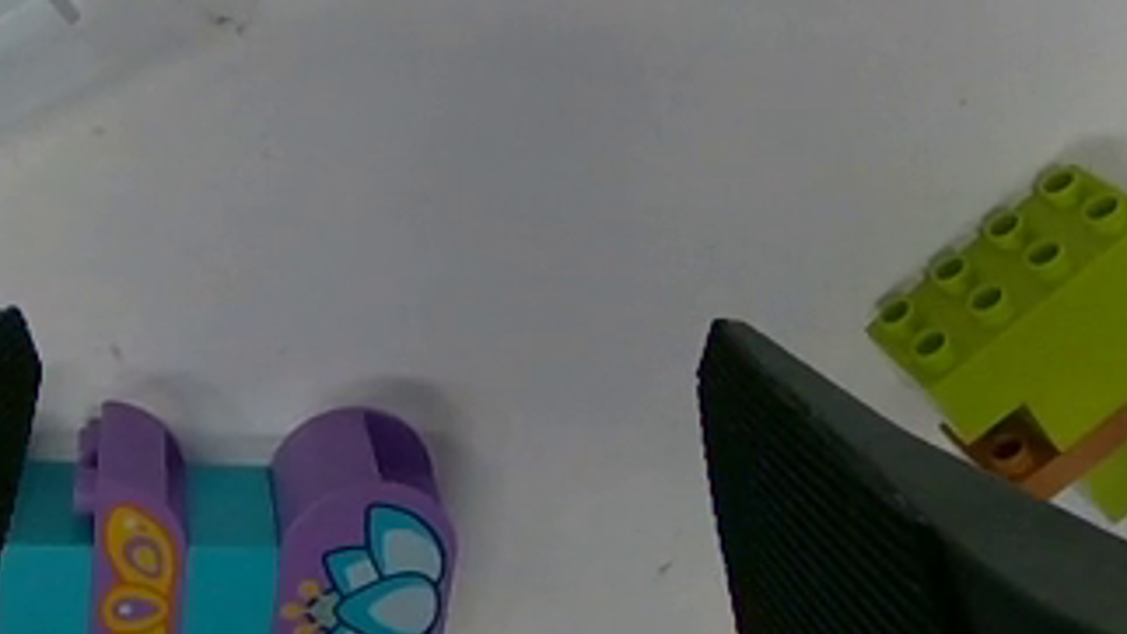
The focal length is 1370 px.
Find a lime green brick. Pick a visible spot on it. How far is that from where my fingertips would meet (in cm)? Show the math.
Where the fingertips would meet: pixel (360, 336), depth ≈ 14.9 cm
Lime green brick: pixel (1069, 302), depth ≈ 29.9 cm
Ahead = object depth − fingertip depth = 29.9 − 14.9 = 15.0 cm
Right of the fingertips ≈ 15.0 cm
Down from the fingertips ≈ 1.1 cm
Distance = √(ahead² + right² + down²) = √(15.0² + 15.0² + 1.1²) = 21.2 cm
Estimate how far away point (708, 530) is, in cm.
34.2
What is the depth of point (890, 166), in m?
0.313
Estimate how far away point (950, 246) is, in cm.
32.4
